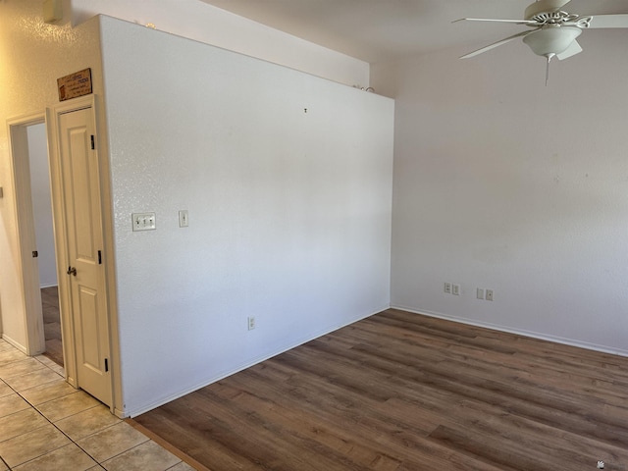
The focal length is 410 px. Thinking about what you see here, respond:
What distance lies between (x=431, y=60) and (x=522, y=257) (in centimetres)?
238

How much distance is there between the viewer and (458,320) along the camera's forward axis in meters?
4.70

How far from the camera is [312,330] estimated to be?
4.17 metres

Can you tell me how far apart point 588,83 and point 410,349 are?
9.62 ft

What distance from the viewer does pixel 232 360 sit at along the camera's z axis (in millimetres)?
3383

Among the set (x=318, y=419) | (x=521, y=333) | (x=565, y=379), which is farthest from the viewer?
(x=521, y=333)

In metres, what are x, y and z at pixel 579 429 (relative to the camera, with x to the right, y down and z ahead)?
(1.69, 1.23, 2.62)

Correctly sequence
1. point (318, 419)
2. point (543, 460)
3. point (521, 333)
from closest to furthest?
point (543, 460)
point (318, 419)
point (521, 333)

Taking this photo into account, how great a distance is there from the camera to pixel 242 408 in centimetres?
286

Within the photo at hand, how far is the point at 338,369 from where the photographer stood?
3486 mm

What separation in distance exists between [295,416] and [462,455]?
106 centimetres

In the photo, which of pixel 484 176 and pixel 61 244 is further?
pixel 484 176

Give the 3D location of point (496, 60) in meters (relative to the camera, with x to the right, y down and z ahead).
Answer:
(1.86, -1.79, 4.20)

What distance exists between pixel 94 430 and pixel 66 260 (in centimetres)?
120

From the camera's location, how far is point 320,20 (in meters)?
3.69

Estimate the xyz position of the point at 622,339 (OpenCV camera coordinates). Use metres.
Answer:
(2.81, 0.94, 3.76)

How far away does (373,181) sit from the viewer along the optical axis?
4.80 metres

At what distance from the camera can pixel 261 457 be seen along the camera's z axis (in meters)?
2.34

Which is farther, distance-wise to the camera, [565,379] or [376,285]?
[376,285]

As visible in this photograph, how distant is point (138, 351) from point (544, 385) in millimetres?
3016

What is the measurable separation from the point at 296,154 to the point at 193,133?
3.61ft

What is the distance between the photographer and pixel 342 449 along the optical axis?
2416mm
